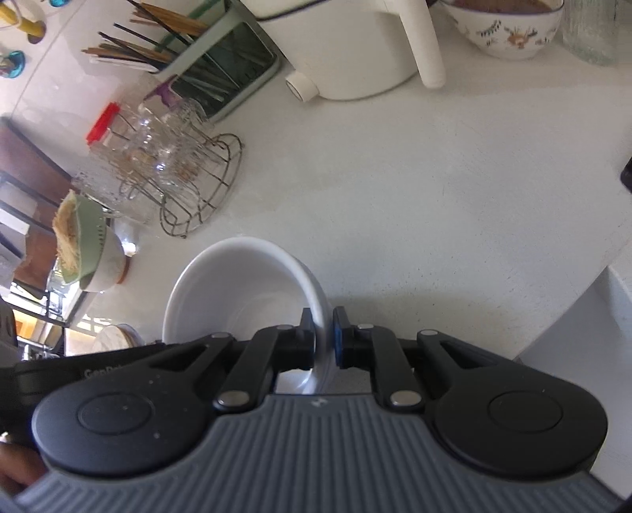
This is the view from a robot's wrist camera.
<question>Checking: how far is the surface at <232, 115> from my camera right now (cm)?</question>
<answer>42.7 centimetres</answer>
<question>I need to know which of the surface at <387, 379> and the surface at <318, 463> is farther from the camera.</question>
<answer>The surface at <387, 379></answer>
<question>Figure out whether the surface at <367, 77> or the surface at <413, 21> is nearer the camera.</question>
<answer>The surface at <413, 21></answer>
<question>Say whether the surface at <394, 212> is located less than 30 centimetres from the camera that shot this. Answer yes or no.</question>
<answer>Yes</answer>
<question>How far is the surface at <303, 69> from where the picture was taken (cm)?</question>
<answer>28.5 centimetres</answer>
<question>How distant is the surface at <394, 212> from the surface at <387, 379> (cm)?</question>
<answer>18.3 centimetres</answer>
